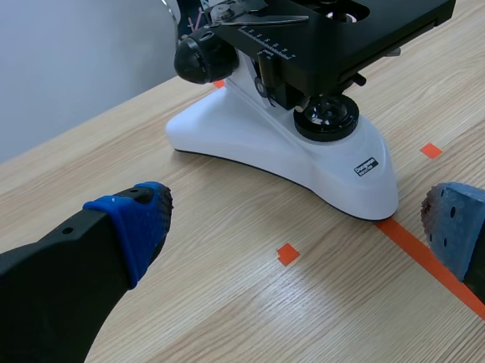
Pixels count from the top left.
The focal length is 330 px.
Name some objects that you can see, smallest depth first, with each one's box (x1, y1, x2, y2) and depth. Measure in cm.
1. orange tape: [277, 243, 300, 267], 33.7 cm
2. orange tape: [421, 143, 442, 159], 39.3 cm

